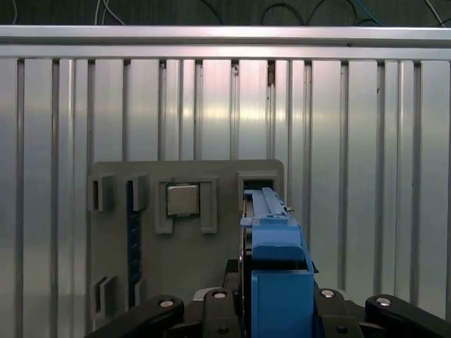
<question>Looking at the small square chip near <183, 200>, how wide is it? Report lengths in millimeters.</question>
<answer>Something like 33 mm.</answer>
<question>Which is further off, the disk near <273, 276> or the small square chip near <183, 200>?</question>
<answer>It would be the small square chip.</answer>
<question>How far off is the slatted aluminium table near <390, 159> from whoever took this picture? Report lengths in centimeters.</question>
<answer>33.8 cm from the camera.</answer>
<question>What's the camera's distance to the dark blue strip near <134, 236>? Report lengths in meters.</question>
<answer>0.321 m, roughly.</answer>
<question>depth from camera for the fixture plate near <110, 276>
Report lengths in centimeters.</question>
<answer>It's 33.3 cm away.</answer>
